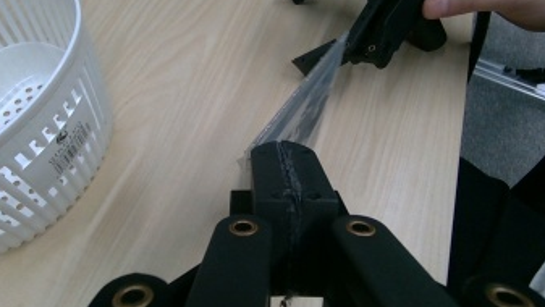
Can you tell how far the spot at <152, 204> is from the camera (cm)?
Close to 23.0 cm.
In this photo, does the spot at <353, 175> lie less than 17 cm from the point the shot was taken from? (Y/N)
N
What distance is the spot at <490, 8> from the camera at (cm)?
The camera is 26.1 cm from the spot at <490, 8>.
